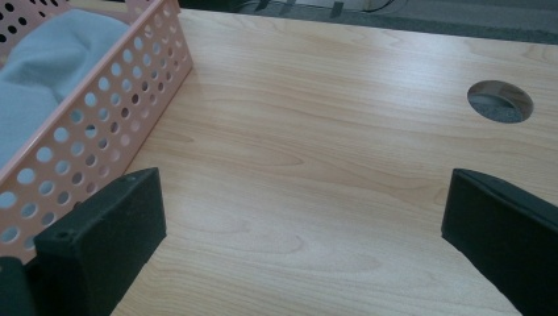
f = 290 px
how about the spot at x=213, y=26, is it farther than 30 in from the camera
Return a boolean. False
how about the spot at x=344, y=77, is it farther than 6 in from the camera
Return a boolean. True
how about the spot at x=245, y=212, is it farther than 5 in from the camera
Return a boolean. True
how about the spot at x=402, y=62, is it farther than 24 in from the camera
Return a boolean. False
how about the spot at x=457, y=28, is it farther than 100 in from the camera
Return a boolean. False
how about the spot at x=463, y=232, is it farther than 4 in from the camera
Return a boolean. False
